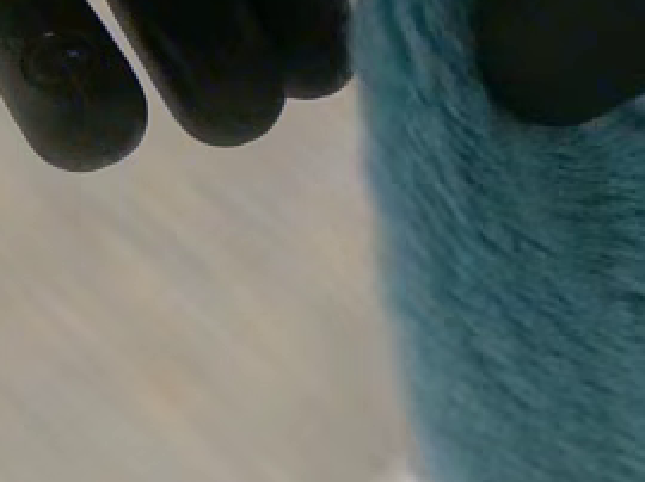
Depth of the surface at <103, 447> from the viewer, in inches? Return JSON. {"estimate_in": 22.1}
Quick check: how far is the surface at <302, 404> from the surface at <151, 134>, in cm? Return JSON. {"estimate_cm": 18.6}
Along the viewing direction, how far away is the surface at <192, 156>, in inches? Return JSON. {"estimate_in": 21.9}
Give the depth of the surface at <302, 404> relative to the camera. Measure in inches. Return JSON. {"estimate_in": 22.9}
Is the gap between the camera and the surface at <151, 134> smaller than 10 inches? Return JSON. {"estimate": false}
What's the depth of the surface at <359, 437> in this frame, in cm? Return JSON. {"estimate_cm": 58.8}
